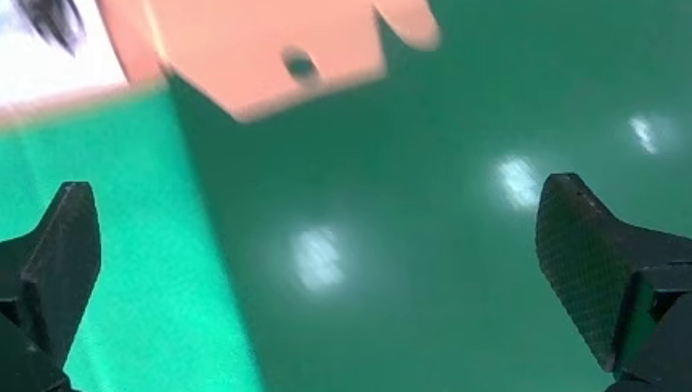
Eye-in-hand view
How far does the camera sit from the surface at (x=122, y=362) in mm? 422 mm.
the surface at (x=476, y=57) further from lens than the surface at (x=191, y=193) Yes.
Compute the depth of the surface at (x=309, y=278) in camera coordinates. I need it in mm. 519 mm.
